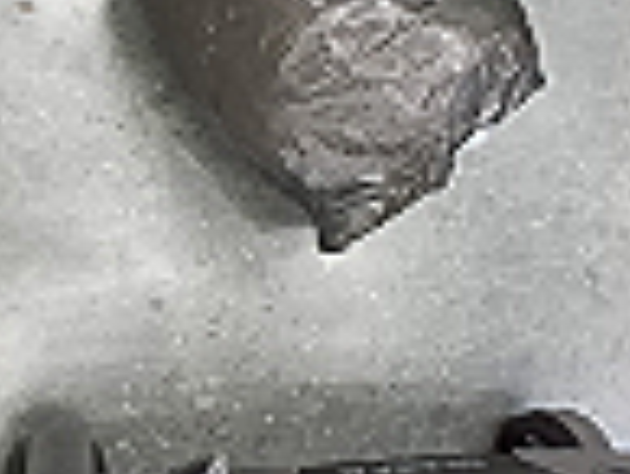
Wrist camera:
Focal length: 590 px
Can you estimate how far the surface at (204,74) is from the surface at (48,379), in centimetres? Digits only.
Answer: 32.0
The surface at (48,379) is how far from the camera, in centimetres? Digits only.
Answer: 55.2
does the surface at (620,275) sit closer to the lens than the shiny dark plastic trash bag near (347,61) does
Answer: no
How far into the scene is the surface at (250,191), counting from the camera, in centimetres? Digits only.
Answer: 63.4
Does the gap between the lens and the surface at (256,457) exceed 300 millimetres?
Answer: yes
